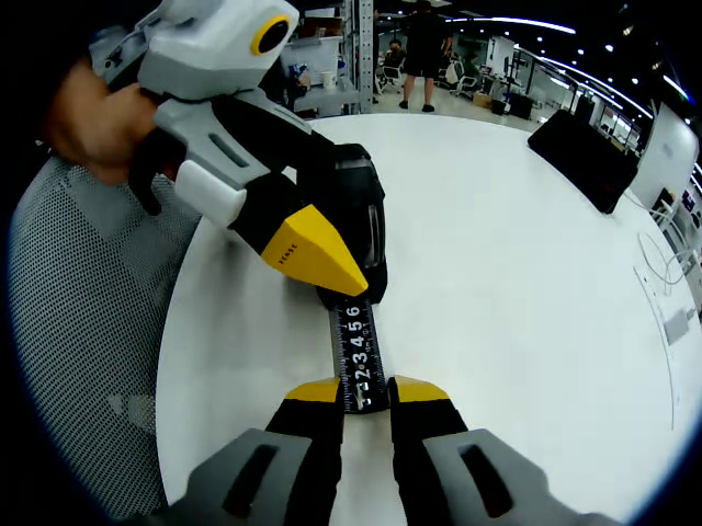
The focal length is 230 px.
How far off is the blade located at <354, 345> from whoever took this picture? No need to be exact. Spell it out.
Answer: one hundred twenty-two millimetres
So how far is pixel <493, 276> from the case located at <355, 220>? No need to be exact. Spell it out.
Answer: one hundred twenty-four millimetres
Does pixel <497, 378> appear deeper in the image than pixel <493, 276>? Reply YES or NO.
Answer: NO
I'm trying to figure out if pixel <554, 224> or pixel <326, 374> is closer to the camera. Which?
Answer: pixel <326, 374>
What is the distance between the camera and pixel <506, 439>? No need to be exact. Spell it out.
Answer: ninety-two millimetres
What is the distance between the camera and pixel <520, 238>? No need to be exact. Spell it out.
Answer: one hundred eighty-eight millimetres
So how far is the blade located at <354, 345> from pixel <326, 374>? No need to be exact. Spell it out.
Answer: twenty-eight millimetres
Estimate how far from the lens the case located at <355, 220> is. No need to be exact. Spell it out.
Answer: one hundred eleven millimetres
